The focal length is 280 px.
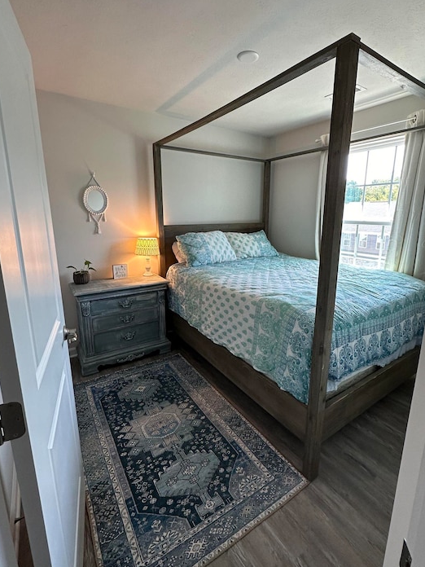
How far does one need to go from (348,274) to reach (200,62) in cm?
213

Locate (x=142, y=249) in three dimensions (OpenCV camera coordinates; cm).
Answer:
(-75, -38, 302)

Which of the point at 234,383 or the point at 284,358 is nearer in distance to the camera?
the point at 284,358

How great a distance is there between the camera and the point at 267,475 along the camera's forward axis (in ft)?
5.18

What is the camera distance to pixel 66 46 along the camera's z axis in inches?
72.2

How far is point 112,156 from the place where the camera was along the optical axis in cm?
289

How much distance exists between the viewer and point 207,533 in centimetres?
132

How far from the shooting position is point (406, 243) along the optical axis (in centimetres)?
265

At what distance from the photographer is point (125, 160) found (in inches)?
117

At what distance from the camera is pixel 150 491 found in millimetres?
1514

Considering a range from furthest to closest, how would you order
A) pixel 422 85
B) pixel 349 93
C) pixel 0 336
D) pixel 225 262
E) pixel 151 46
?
pixel 225 262 > pixel 151 46 > pixel 422 85 > pixel 349 93 > pixel 0 336

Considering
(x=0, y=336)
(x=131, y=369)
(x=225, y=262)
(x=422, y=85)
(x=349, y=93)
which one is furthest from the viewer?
(x=225, y=262)

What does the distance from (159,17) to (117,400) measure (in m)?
2.58

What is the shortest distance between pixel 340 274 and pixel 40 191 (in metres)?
2.35

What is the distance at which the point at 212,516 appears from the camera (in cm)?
138

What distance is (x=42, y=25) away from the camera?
1.63 m

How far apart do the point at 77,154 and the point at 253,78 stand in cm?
180

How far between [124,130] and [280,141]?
7.15 ft

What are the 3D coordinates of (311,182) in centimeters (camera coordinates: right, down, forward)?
(129, -131, 347)

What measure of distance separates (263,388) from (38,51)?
275 centimetres

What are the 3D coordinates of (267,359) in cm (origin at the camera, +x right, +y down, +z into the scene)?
(36, 49, 179)

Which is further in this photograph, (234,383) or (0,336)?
(234,383)

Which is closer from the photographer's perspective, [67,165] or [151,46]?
[151,46]
